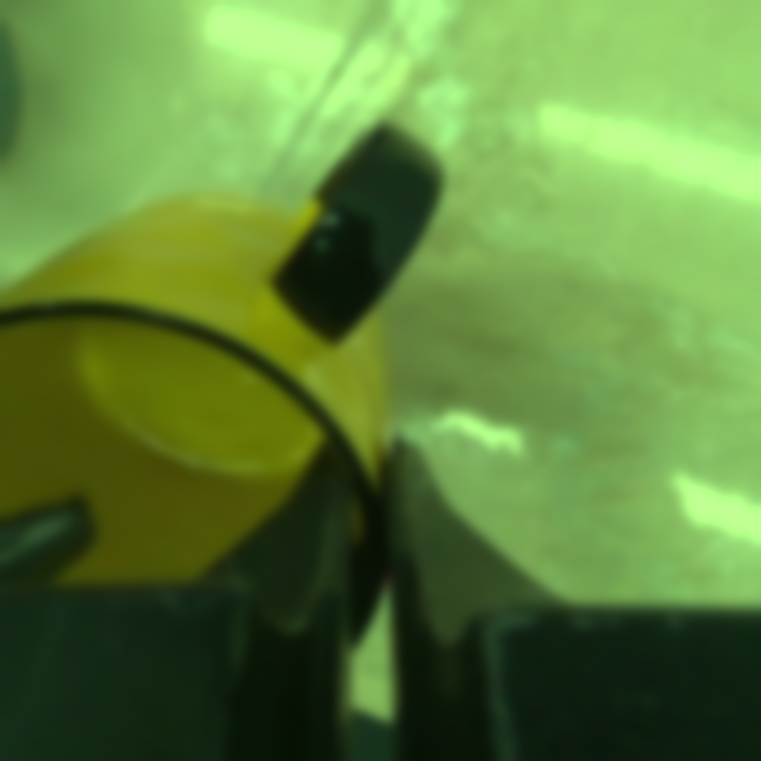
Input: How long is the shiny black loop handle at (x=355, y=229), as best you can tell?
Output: 3.3cm
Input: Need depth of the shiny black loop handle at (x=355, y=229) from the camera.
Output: 11.2cm
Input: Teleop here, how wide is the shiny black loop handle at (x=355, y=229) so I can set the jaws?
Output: 1.5cm
